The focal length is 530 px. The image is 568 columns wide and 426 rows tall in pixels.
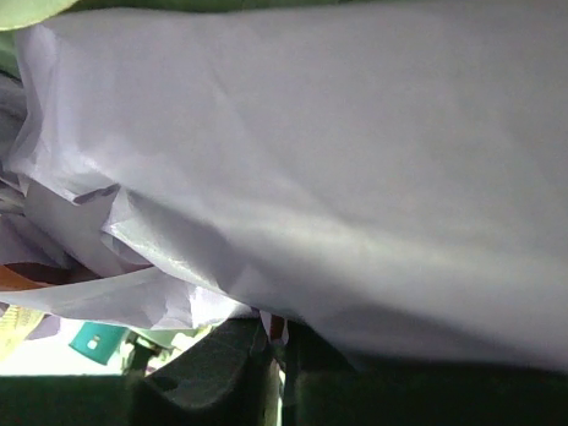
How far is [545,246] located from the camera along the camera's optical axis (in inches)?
1.99

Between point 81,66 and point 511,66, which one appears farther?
point 81,66

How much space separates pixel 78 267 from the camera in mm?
117

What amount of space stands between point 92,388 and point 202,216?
0.133 ft

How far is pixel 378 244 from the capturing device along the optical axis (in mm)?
60

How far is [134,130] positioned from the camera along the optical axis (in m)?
0.072

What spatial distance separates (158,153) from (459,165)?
3.9 centimetres

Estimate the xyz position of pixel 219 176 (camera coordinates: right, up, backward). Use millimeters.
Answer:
(-8, 5, -67)

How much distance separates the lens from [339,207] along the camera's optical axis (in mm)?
60

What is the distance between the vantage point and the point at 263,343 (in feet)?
0.305

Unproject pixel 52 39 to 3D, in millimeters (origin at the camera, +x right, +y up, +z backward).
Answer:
(-33, 25, -78)

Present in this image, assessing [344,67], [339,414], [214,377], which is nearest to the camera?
[339,414]

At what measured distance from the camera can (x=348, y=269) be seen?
0.211 feet

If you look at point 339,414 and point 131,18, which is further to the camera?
point 131,18

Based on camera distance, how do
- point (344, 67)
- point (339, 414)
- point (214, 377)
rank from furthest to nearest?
point (214, 377), point (344, 67), point (339, 414)

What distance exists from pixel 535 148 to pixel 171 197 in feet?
0.154

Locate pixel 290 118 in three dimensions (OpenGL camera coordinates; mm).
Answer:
(1, 11, -59)

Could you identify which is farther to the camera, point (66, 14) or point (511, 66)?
point (66, 14)

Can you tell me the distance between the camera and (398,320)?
2.62 inches

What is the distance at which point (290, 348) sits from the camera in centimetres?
9.1

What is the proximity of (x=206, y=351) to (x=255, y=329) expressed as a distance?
12mm

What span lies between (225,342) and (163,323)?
2.9cm

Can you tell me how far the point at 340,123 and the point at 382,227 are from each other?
0.041ft
